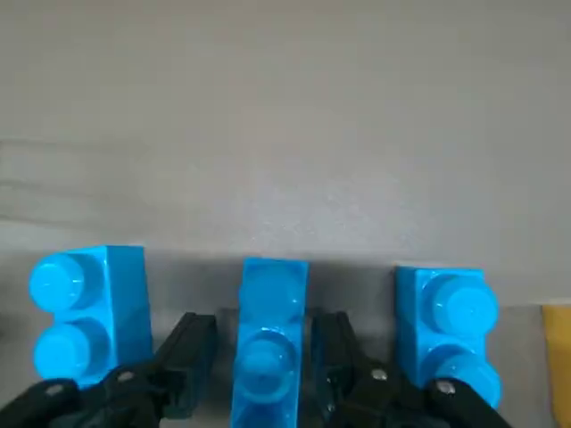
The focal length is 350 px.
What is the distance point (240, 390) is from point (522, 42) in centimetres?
25.0

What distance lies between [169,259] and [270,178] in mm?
78

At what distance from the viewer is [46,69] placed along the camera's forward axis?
0.224 m

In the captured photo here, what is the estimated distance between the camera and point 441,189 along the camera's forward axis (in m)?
0.201

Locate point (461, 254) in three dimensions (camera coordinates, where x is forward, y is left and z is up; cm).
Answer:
(19.7, -9.9, -2.1)

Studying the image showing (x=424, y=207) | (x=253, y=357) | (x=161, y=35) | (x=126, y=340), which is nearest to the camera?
(x=253, y=357)

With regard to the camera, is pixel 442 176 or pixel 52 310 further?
pixel 442 176

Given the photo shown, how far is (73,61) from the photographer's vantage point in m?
0.223

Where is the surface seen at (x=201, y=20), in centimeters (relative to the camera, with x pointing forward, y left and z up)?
(22.1, 5.6, 12.7)

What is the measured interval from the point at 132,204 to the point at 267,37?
13.4 cm

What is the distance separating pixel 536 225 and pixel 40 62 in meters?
0.324

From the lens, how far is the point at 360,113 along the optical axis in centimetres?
20.8

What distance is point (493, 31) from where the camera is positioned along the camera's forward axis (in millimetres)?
209

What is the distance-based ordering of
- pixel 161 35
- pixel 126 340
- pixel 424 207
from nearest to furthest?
pixel 126 340
pixel 424 207
pixel 161 35

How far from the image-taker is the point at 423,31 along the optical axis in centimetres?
21.1

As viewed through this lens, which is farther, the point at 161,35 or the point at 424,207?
the point at 161,35

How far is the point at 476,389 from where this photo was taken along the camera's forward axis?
13.7 centimetres

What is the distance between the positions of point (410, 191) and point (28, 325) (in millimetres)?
244

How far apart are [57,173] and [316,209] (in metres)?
0.165

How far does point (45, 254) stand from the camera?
21.2cm

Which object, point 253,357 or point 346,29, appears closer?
point 253,357

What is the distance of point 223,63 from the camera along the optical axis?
217mm

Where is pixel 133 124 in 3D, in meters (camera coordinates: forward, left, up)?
(0.217, 0.098, 0.059)
